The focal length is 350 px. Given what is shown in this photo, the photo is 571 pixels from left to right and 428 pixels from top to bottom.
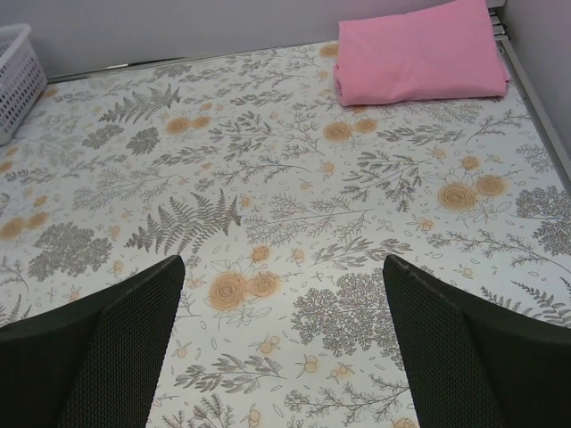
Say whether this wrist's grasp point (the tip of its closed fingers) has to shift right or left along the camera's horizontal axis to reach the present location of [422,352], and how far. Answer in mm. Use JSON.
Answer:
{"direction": "right", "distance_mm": 43}

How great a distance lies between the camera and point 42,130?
2.093ft

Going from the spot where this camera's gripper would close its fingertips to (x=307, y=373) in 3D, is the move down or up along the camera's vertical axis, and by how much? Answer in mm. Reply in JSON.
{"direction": "down", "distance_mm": 125}

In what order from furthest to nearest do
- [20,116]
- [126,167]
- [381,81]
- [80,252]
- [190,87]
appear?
[20,116]
[190,87]
[126,167]
[381,81]
[80,252]

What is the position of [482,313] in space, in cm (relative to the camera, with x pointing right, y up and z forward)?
(4.8, -2.3, 8.4)

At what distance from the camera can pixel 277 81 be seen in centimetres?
58.3

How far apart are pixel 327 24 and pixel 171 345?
0.58 m

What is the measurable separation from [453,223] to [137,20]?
65.7cm

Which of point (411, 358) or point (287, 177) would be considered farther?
point (287, 177)

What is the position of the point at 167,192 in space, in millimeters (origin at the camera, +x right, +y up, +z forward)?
(-166, 36, 490)

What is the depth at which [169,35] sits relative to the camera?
67.4 centimetres

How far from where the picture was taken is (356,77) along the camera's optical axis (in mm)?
495

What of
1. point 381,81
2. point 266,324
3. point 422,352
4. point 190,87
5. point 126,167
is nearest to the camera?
point 422,352

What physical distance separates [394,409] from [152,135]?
19.94 inches

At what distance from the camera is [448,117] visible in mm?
466

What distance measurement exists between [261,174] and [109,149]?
279mm

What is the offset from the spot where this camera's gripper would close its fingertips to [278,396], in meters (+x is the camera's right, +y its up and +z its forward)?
(-0.005, -0.144, 0.169)

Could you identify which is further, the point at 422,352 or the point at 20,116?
the point at 20,116

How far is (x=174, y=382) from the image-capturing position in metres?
0.34

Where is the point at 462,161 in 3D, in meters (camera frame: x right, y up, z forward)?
(0.214, 0.068, 0.421)

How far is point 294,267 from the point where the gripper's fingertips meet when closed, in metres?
0.24

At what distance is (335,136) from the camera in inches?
19.11

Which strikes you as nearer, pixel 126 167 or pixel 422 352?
pixel 422 352

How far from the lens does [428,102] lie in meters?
0.49

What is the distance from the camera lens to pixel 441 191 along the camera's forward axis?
1.329 feet

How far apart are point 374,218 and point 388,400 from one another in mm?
188
